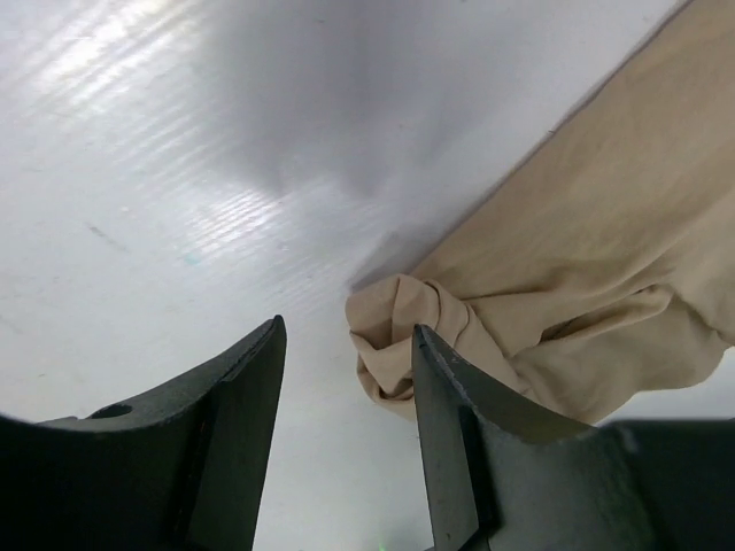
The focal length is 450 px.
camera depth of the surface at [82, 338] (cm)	21
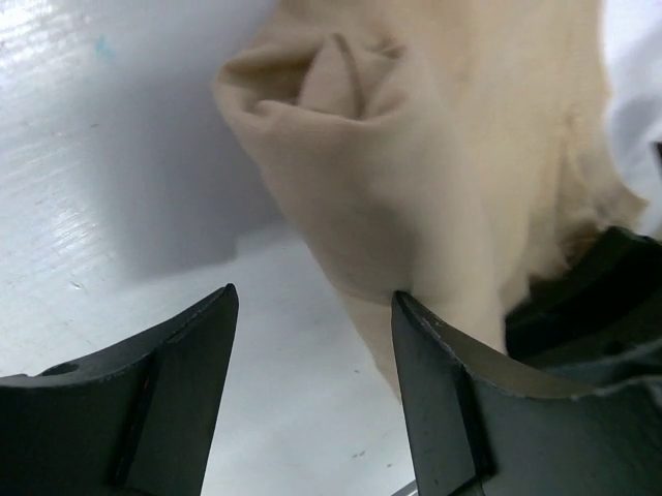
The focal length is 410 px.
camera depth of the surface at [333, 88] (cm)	12
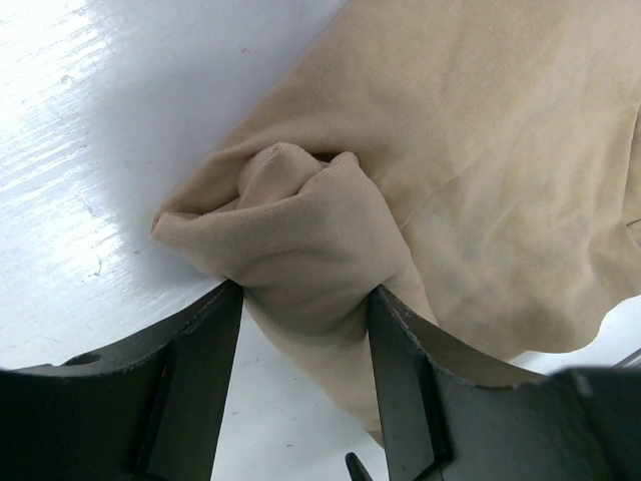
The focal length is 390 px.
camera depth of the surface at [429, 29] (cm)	13
